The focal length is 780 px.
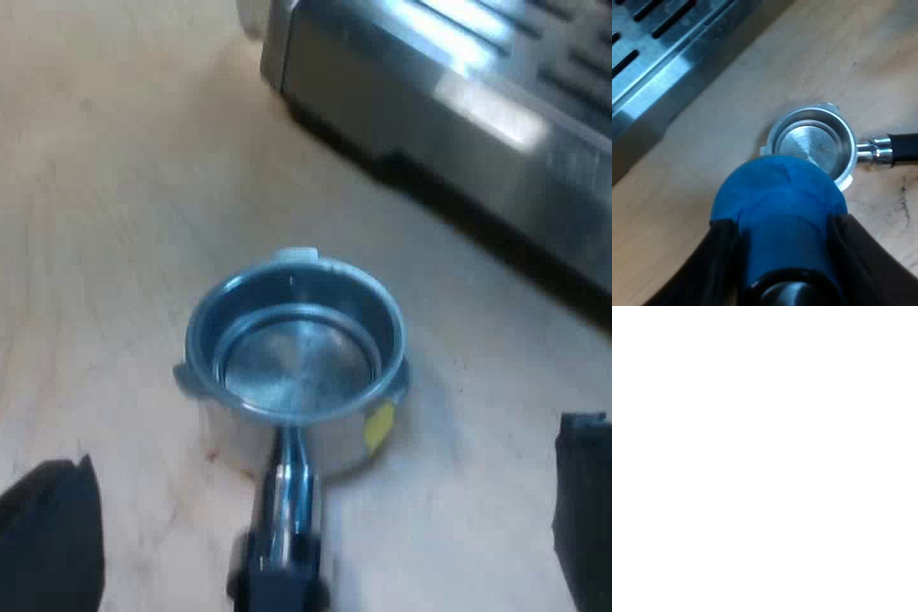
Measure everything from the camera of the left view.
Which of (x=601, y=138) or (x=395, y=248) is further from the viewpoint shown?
(x=395, y=248)

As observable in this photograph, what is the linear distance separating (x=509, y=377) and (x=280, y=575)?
0.103m

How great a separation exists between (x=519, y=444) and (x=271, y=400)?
0.075 metres

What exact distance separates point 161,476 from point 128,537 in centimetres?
2.0

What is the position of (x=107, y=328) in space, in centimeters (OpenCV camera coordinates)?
(-6.8, 0.8, 26.7)

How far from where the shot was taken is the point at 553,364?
248 millimetres

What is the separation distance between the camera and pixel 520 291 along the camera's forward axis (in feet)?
0.879

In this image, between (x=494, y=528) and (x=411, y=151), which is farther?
(x=411, y=151)

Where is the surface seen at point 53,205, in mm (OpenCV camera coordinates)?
(-99, -39, 307)

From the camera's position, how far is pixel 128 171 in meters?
0.318

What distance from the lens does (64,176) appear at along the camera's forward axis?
0.318 m

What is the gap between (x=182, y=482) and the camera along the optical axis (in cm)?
22.9

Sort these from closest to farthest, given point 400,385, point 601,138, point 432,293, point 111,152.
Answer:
point 400,385, point 601,138, point 432,293, point 111,152

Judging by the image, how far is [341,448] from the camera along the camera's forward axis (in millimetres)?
209

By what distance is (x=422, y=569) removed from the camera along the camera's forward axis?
0.686ft

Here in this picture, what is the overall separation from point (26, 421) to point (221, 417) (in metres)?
0.077

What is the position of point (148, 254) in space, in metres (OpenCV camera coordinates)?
(-0.058, -0.019, 0.288)

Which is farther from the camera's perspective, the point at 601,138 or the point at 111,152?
the point at 111,152

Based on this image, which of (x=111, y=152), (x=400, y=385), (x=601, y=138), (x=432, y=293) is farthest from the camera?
(x=111, y=152)

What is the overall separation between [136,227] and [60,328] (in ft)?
0.169

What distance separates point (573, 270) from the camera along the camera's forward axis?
0.797 feet

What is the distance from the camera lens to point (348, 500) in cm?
22.3

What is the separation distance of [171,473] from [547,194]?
0.140m
